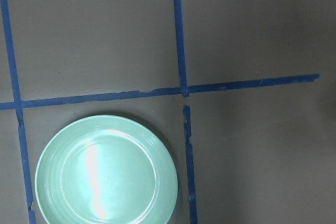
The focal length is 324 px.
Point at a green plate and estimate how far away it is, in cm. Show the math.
Pixel: (106, 182)
Edge pixels: (35, 184), (177, 184)
Apparent size = 177 − 35 = 142 px
True size ≈ 20.9 cm
Depth = focal length × true size / apparent size = 324 × 20.9 / 142 = 47.7 cm
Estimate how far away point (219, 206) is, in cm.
48.3
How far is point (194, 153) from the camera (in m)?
0.475
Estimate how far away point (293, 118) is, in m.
0.463
